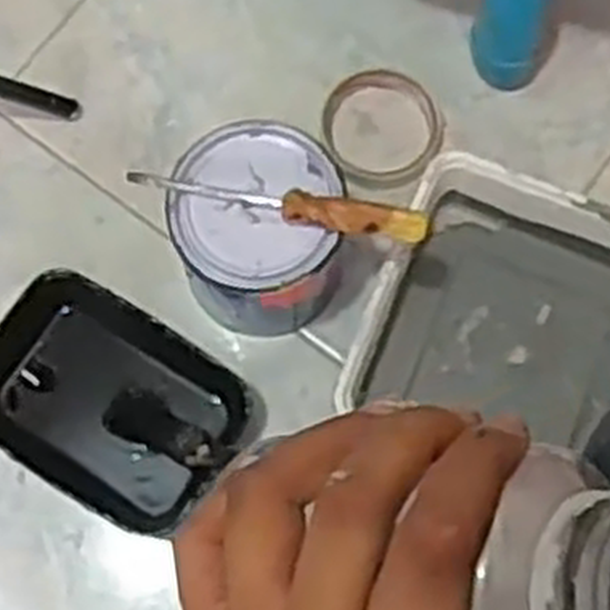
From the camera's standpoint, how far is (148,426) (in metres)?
0.755

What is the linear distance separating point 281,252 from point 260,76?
0.216 meters

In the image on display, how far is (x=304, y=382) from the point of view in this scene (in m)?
0.775

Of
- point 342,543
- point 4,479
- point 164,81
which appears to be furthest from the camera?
point 164,81

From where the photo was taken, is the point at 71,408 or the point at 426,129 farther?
the point at 426,129

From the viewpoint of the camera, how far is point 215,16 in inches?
33.81

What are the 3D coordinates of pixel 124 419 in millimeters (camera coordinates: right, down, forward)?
(-118, 74, 754)

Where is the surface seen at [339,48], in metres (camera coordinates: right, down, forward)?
(0.026, -0.190, 0.844)

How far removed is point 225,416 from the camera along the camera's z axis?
0.759m

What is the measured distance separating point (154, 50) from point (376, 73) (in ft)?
0.555

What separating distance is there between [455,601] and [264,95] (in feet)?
1.970

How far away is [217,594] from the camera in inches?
13.15

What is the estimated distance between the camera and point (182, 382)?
76.1cm

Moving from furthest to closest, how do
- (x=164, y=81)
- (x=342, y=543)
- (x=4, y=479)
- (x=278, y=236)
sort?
1. (x=164, y=81)
2. (x=4, y=479)
3. (x=278, y=236)
4. (x=342, y=543)

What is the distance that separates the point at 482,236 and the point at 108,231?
0.871ft

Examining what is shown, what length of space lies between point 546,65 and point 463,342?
8.68 inches

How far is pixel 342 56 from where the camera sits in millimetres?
842

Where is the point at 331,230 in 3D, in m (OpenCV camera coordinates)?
(0.016, -0.044, 0.677)

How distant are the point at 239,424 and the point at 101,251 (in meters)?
0.163

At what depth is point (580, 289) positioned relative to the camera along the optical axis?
80.3 cm

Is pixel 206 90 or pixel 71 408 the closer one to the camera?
pixel 71 408

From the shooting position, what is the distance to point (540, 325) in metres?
0.803

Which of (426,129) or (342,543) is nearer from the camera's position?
(342,543)
